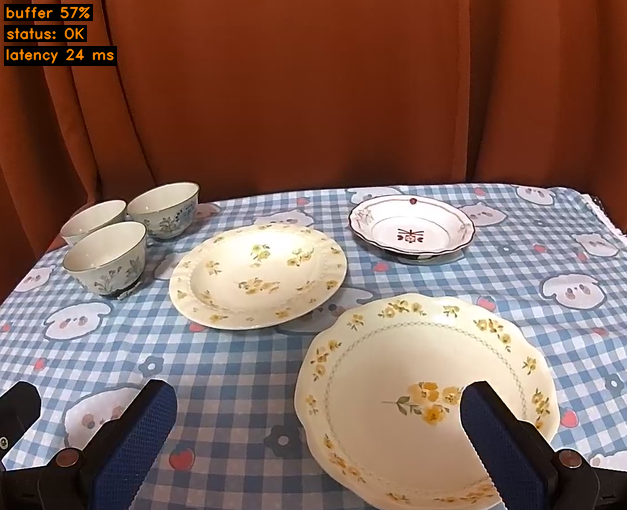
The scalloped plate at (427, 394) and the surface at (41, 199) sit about 79 centimetres from each other.
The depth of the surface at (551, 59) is 46 centimetres.
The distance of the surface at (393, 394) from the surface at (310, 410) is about 8 centimetres.
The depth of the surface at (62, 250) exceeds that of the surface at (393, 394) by 29 centimetres.
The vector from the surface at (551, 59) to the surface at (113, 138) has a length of 83 centimetres.
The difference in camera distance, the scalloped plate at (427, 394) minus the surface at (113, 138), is -27 centimetres.
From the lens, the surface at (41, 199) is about 58 centimetres away.
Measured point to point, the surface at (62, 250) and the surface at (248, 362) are 51 centimetres apart.
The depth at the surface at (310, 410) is 23 centimetres.
